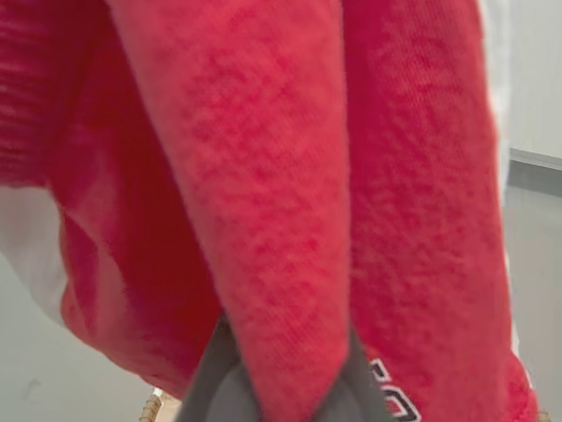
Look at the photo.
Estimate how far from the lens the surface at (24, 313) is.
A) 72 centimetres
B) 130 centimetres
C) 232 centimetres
A
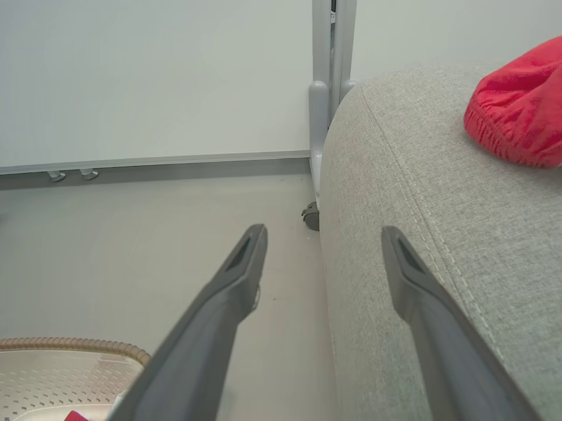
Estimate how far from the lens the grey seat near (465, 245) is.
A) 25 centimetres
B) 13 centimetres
B
